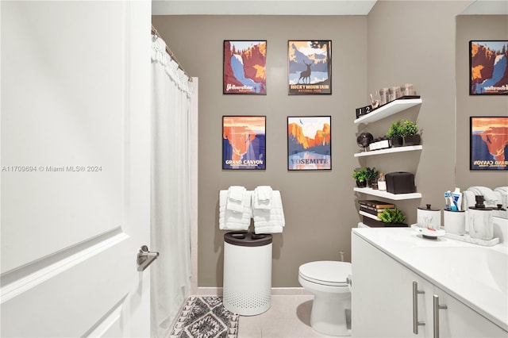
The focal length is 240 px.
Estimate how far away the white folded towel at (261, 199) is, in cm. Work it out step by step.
Edge pixels: (262, 185), (262, 209)
Actual size ~ 21.2 cm
Apparent size = 209 - 185 = 24 px
Distance = focal length * actual size / apparent size = 240 * 21.2 / 24 = 212.0 cm
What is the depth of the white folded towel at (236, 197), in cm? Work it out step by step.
Edge pixels: (236, 185), (236, 212)
Actual size ~ 23.5 cm
Apparent size = 212 - 185 = 27 px
Distance = focal length * actual size / apparent size = 240 * 23.5 / 27 = 208.9 cm
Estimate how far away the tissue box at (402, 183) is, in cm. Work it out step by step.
Edge pixels: (385, 183), (415, 183)
Actual size ~ 20.2 cm
Apparent size = 415 - 385 = 30 px
Distance = focal length * actual size / apparent size = 240 * 20.2 / 30 = 161.6 cm
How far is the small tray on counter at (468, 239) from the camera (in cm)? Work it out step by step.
Edge pixels: (445, 237), (500, 242)
Actual size ~ 24.5 cm
Apparent size = sqrt((500 - 445)**2 + (242 - 237)**2) = 55 px
Distance = focal length * actual size / apparent size = 240 * 24.5 / 55 = 106.9 cm
